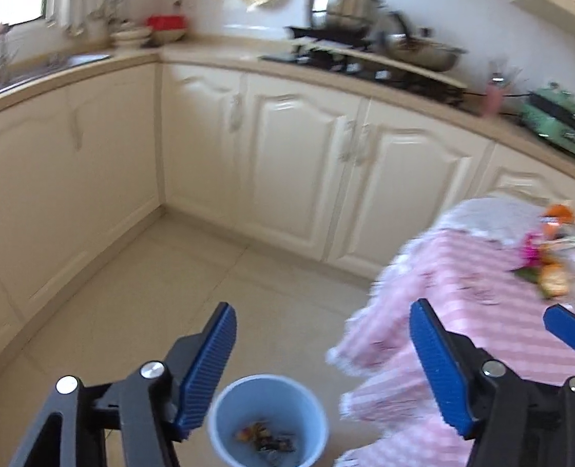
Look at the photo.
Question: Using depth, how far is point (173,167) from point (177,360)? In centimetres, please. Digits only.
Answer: 131.7

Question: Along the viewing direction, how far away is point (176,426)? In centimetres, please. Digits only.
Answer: 6.6

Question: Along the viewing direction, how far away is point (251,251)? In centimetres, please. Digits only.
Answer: 136.6

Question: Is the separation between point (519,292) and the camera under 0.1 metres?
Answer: no

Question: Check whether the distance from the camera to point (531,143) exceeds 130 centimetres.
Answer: no

